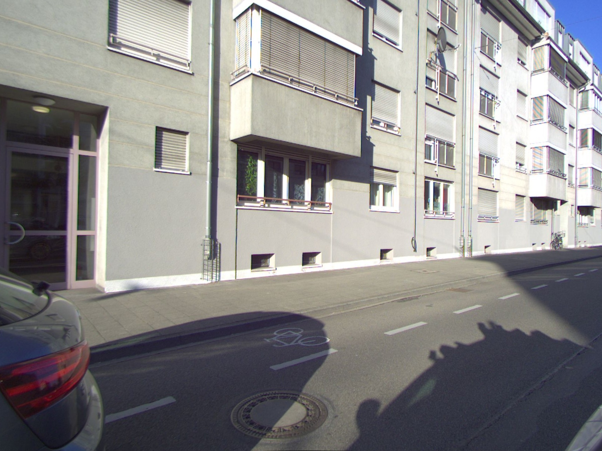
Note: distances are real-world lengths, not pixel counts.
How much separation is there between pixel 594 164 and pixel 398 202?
22.5 m

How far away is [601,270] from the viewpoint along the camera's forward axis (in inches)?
483

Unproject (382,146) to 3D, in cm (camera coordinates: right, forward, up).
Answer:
(267, 1212, 251)

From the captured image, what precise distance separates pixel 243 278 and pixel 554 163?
20140 mm

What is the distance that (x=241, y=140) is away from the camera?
887 centimetres

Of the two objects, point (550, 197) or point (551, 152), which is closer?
point (551, 152)

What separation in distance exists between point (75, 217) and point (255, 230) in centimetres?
426

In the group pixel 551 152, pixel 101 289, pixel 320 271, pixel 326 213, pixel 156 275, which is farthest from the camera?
pixel 551 152

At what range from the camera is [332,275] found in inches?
367

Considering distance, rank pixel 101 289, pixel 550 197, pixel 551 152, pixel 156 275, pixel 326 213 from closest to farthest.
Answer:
pixel 101 289 < pixel 156 275 < pixel 326 213 < pixel 551 152 < pixel 550 197

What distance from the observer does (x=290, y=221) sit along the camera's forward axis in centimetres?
975

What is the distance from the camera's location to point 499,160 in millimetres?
18087

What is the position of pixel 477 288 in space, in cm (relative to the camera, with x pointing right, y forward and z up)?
(415, 869, -143)

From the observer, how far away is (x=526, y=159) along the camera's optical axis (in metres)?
20.4

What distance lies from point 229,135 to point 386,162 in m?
5.78

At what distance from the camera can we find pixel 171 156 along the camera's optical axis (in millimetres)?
7811

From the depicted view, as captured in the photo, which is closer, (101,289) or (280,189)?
(101,289)

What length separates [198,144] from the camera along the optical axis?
8.07 meters

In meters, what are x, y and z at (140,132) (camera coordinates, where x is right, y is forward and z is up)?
(-3.12, 7.31, 1.73)

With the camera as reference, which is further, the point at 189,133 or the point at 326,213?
the point at 326,213

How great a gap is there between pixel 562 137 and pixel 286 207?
19929 millimetres

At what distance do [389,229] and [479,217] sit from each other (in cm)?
665

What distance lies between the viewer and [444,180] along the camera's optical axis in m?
14.9
